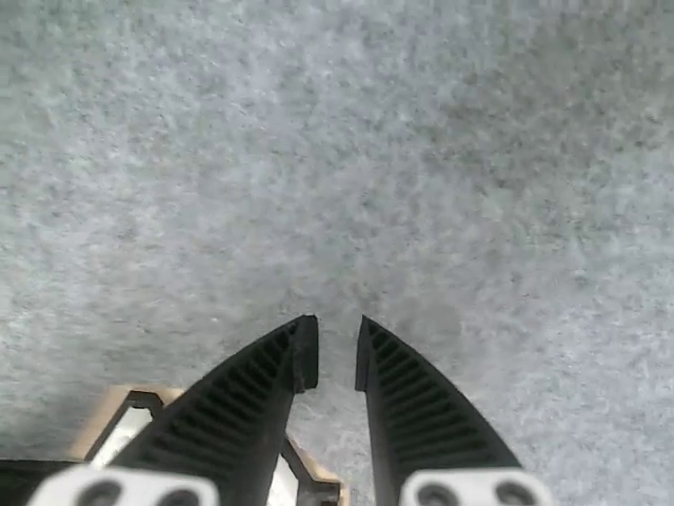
Estimate the real-world distance between pixel (144,270) and pixel (435,287). Report lengths in mm. A rough figure will do. Digits only.

130

Estimate the camera's range to pixel (492,177). Report lengths in mm. A rough figure will do. Digits only.

196

Can you tell how far pixel (312,200) is from the camera? Report lengths in mm. A rough figure will do. Digits only.

200

Tell me how far into the scene pixel (341,250) sits, measured from the camera. Report lengths in mm. A rough figure will do. Digits only.

208

